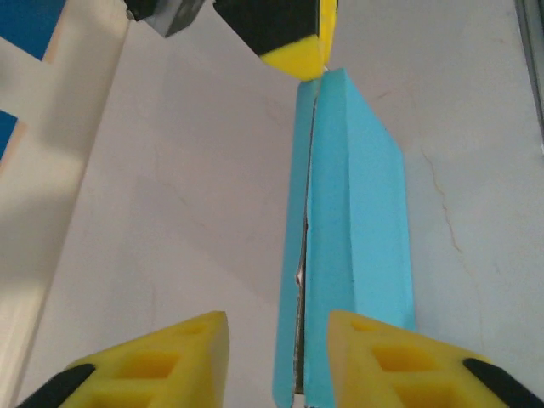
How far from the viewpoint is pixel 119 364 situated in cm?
6.5

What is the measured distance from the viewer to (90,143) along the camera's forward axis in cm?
70.2

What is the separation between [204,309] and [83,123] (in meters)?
0.532

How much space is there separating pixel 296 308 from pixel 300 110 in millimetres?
119

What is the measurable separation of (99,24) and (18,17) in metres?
0.164

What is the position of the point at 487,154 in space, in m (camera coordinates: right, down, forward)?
(0.173, -0.040, 0.267)

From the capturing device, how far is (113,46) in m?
0.768

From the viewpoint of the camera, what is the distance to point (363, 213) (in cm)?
19.3

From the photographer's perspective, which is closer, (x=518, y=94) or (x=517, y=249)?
(x=517, y=249)

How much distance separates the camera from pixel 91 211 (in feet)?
1.949

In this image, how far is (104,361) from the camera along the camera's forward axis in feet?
0.215

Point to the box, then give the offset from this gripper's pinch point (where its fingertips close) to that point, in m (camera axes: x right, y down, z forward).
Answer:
(357, 238), offset (0.044, -0.016, 0.086)

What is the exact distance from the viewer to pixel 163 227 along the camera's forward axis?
1.529 ft

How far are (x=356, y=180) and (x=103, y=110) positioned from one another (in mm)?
683

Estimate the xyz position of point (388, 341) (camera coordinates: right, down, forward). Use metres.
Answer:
(0.025, 0.030, 0.072)

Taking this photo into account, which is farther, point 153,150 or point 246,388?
point 153,150

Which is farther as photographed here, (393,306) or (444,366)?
(393,306)

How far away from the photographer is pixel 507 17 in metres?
0.294
